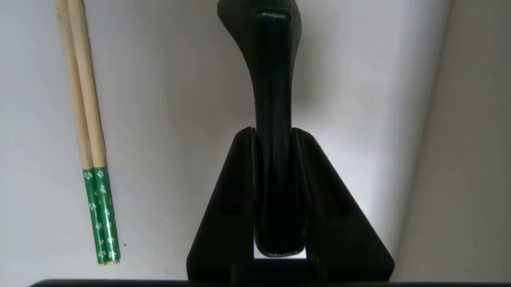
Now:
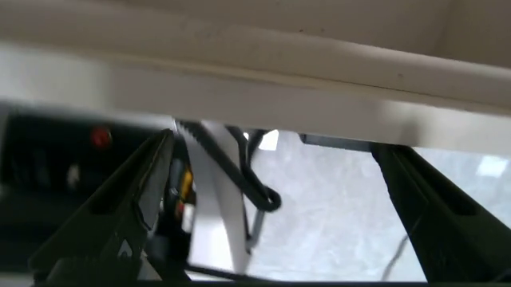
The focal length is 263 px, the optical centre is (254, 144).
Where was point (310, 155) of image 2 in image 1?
out of view
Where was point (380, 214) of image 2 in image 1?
out of view
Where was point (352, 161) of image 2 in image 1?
out of view
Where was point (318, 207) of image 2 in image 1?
out of view
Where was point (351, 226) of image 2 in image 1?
out of view
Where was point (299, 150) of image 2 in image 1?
out of view
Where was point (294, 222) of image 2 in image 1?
out of view
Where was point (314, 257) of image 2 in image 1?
out of view
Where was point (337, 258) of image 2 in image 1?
out of view
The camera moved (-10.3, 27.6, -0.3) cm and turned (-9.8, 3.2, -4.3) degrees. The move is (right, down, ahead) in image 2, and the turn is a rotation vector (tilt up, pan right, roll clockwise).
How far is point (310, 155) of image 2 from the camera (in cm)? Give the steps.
Same point in image 1: out of view, so can't triangulate
Depth by eye: about 73.0 cm
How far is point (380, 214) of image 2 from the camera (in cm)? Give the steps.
Same point in image 1: out of view, so can't triangulate
Depth by eye: about 82.9 cm
